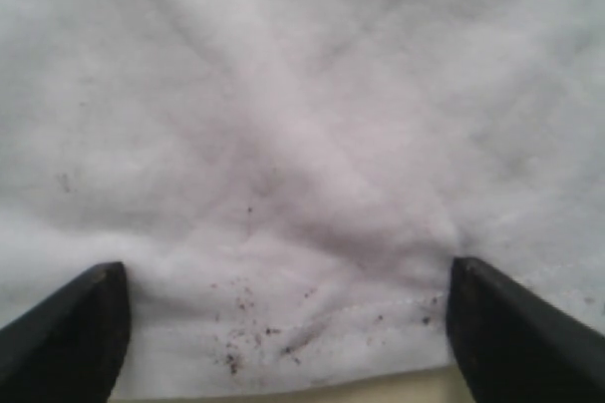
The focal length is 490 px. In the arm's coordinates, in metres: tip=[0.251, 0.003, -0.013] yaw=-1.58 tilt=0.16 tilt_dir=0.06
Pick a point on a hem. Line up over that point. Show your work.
Hem: pixel (366, 321)
Spot straight below the gripper: (291, 296)
Gap right in the picture ≈ 0.019 m
Gap up in the picture ≈ -0.007 m
Picture right, in the arm's axes = (cos(yaw), sin(yaw)) = (cos(-1.58), sin(-1.58)) = (-0.009, -1.000)
Picture up, in the arm's axes = (-sin(yaw), cos(yaw)) = (1.000, -0.009)
Move = gap right × picture right + gap up × picture up = 0.019 × (-0.009, -1.000) + (-0.007) × (1.000, -0.009) = (-0.007, -0.019) m
Goal = tip + move = (0.251, 0.003) + (-0.007, -0.019) = (0.244, -0.016) m
Distance to move = √((-0.007)² + (-0.019)²) = 0.02025 m
Lined up before the move (within 0.02 m)? 0.02025 ≥ 0.02, so no
